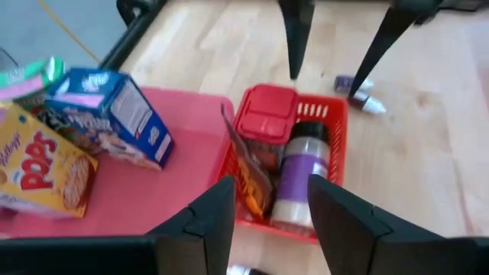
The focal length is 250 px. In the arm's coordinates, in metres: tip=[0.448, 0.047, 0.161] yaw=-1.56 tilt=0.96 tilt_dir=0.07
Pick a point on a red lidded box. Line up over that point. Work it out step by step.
Red lidded box: at (266, 121)
Spot straight below the gripper: (273, 253)
Gap right in the picture ≈ 0.001 m
Gap up in the picture ≈ 0.095 m
Picture right, in the arm's axes = (cos(yaw), sin(yaw)) = (cos(-1.56), sin(-1.56)) = (0.011, -1.000)
Picture up, in the arm's axes = (-sin(yaw), cos(yaw)) = (1.000, 0.011)
Move = gap right × picture right + gap up × picture up = 0.001 × (0.011, -1.000) + 0.095 × (1.000, 0.011) = (0.095, 0.000) m
New position = tip + move = (0.448, 0.047) + (0.095, 0.000) = (0.543, 0.047) m
Distance to move = √(0.095² + 0.000²) = 0.095 m
Already lined up (within 0.02 m)? 0.095 ≥ 0.02, so no
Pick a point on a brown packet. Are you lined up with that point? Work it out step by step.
Brown packet: at (252, 169)
Spot straight below the gripper: (273, 253)
Gap right in the picture ≈ -0.011 m
Gap up in the picture ≈ 0.035 m
Picture right, in the arm's axes = (cos(yaw), sin(yaw)) = (cos(-1.56), sin(-1.56)) = (0.011, -1.000)
Picture up, in the arm's axes = (-sin(yaw), cos(yaw)) = (1.000, 0.011)
Move = gap right × picture right + gap up × picture up = -0.011 × (0.011, -1.000) + 0.035 × (1.000, 0.011) = (0.035, 0.011) m
New position = tip + move = (0.448, 0.047) + (0.035, 0.011) = (0.483, 0.058) m
Distance to move = √(0.035² + 0.011²) = 0.037 m
Lined up (within 0.02 m)? 0.037 ≥ 0.02, so no
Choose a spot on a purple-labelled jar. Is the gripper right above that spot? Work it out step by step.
Purple-labelled jar: at (300, 166)
Spot straight below the gripper: (273, 253)
Gap right in the picture ≈ 0.032 m
Gap up in the picture ≈ 0.069 m
Picture right, in the arm's axes = (cos(yaw), sin(yaw)) = (cos(-1.56), sin(-1.56)) = (0.011, -1.000)
Picture up, in the arm's axes = (-sin(yaw), cos(yaw)) = (1.000, 0.011)
Move = gap right × picture right + gap up × picture up = 0.032 × (0.011, -1.000) + 0.069 × (1.000, 0.011) = (0.069, -0.031) m
New position = tip + move = (0.448, 0.047) + (0.069, -0.031) = (0.517, 0.016) m
Distance to move = √(0.069² + (-0.031)²) = 0.076 m
Lined up (within 0.02 m)? 0.076 ≥ 0.02, so no
